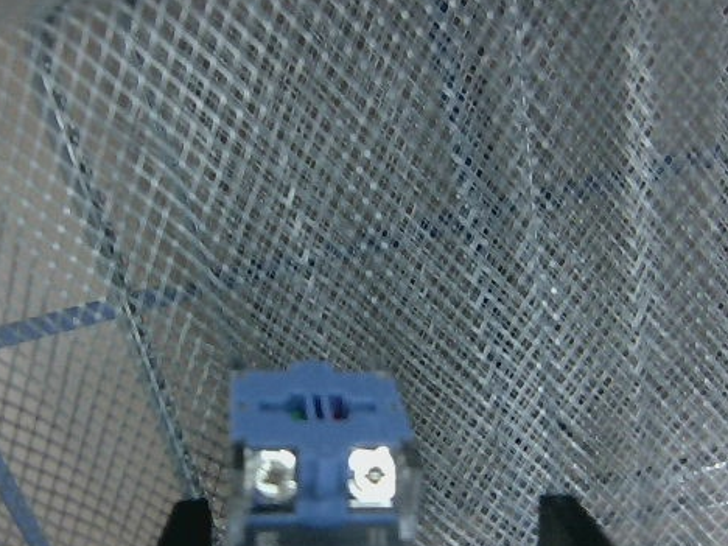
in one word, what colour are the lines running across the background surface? blue
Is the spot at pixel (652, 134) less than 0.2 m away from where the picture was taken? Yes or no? no
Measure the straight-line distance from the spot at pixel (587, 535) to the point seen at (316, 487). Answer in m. around 0.050 m
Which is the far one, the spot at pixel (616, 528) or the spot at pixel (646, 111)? the spot at pixel (616, 528)
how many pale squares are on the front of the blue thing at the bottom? there are two pale squares.
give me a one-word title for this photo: mesh
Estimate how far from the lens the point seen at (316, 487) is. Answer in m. around 0.133 m
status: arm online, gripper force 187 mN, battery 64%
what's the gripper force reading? it's 187 mN
